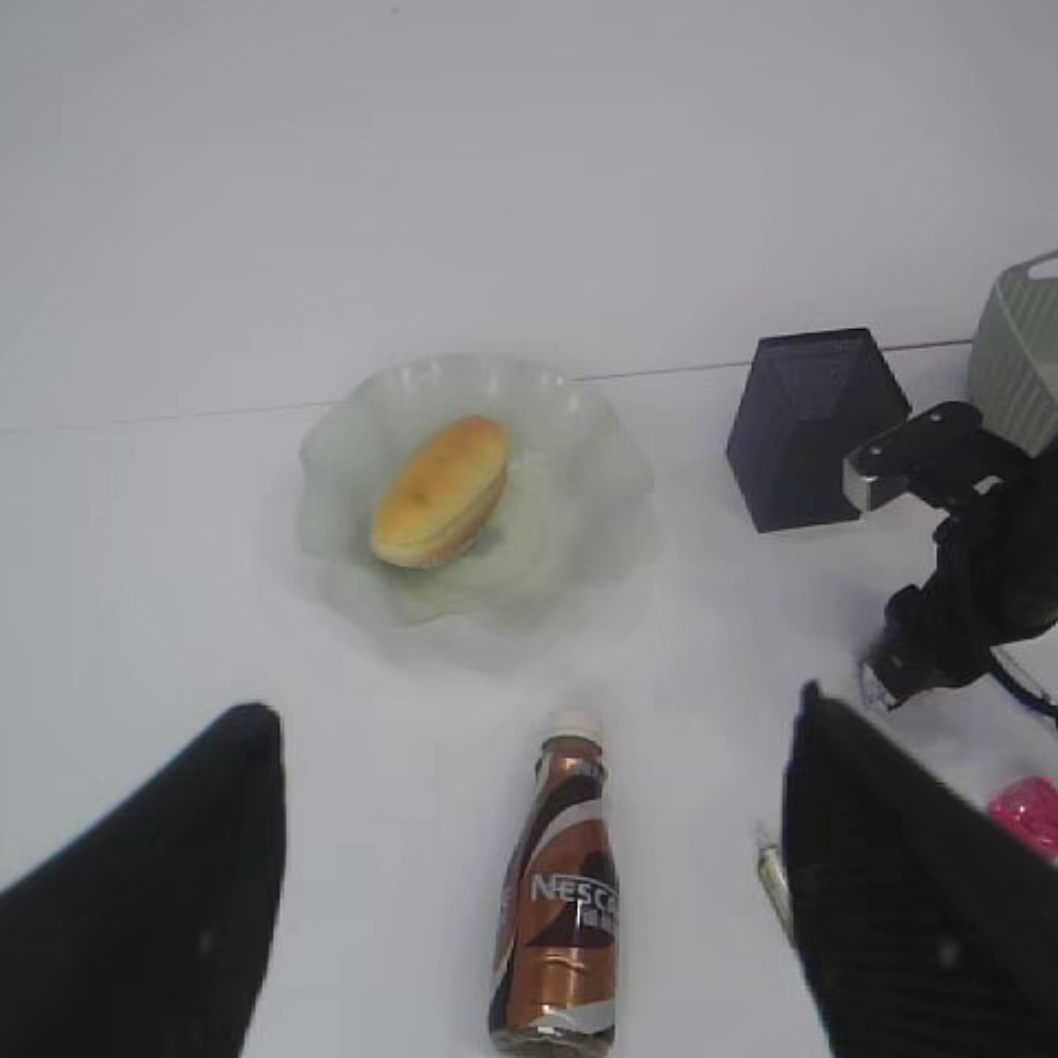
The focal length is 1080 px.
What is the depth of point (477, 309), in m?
0.827
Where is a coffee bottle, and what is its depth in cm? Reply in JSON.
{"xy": [554, 953], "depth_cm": 49.1}
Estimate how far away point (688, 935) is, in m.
0.554
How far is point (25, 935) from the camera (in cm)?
7.5
